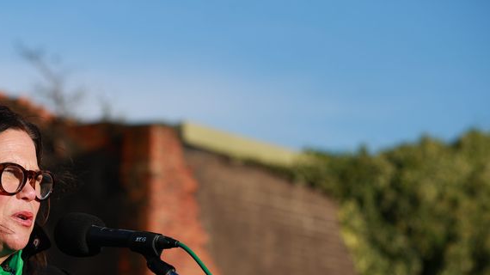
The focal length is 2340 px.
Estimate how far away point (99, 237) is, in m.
6.598
